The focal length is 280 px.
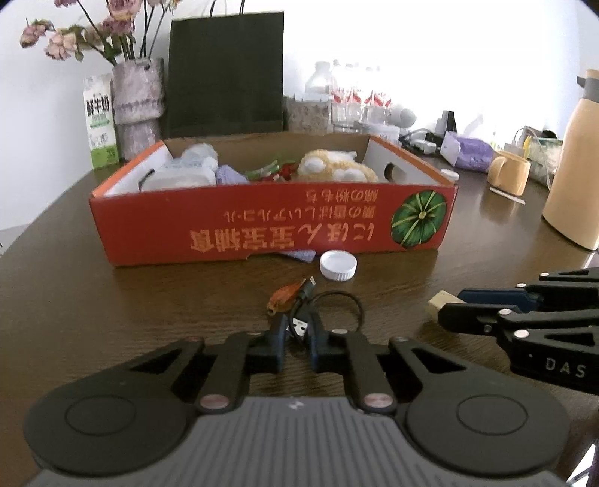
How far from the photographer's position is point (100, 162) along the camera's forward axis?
0.538 meters

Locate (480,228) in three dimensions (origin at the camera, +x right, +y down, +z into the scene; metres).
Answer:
(0.247, -0.029, 0.317)

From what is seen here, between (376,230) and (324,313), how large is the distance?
9.2 centimetres

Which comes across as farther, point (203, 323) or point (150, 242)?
point (150, 242)

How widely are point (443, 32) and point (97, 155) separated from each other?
105.4 centimetres

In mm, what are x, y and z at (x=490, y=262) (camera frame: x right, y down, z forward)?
(212, 13, 252)

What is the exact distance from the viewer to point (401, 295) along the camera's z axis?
0.212m

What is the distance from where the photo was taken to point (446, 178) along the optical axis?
24.2cm

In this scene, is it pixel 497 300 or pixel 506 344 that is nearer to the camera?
pixel 506 344

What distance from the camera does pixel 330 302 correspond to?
0.669 feet

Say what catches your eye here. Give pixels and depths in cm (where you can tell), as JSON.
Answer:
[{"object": "small orange scrap", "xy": [283, 296], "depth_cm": 18.8}, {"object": "black cable", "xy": [339, 300]}, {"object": "brown table", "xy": [112, 311], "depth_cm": 18.2}, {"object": "USB plug", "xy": [301, 325]}, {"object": "cream block", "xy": [440, 302], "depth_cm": 17.6}, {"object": "red box", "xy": [262, 229], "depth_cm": 22.3}]

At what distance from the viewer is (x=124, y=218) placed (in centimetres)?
19.7

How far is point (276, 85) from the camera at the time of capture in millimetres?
535

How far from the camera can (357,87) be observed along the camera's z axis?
0.642 meters

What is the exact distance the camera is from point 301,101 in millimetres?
569

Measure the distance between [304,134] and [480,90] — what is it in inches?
32.31

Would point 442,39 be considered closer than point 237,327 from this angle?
No

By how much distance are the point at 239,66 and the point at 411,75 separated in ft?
1.681
